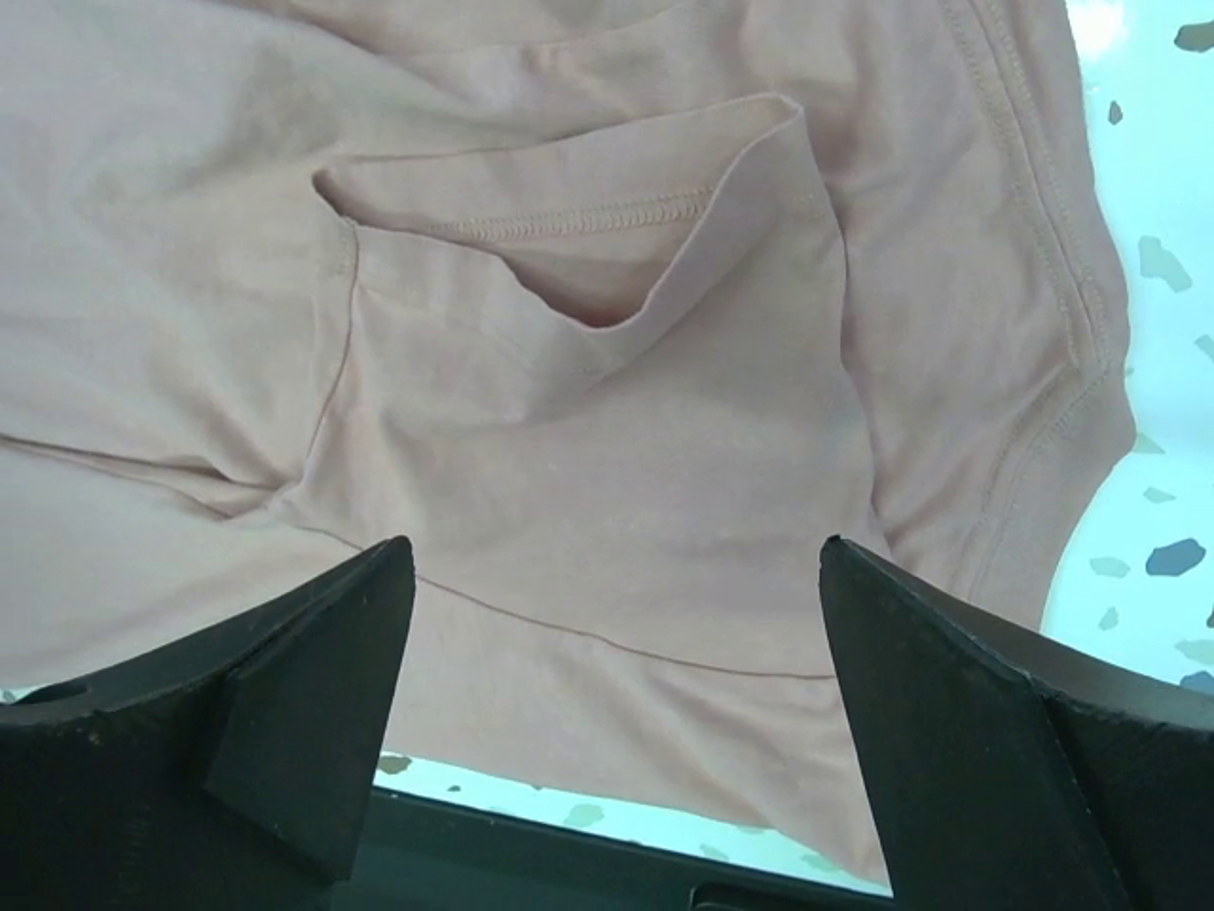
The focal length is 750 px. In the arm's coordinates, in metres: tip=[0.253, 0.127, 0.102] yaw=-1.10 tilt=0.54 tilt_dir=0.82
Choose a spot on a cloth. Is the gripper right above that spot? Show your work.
Cloth: at (617, 302)
Where the gripper would land: (678, 418)
Error right in the image ≈ -0.019 m
Error up in the image ≈ 0.036 m
Image right, in the arm's axes = (cos(yaw), sin(yaw)) = (cos(-1.10), sin(-1.10)) = (0.454, -0.891)
Image up, in the arm's axes = (-sin(yaw), cos(yaw)) = (0.891, 0.454)
Move = error right * image right + error up * image up = -0.019 * (0.454, -0.891) + 0.036 * (0.891, 0.454) = (0.023, 0.033) m
New position = tip + move = (0.253, 0.127) + (0.023, 0.033) = (0.276, 0.160) m
Length of the move = sqrt(0.023^2 + 0.033^2) = 0.040 m
Lined up (within 0.02 m)? 0.040 >= 0.02, so no
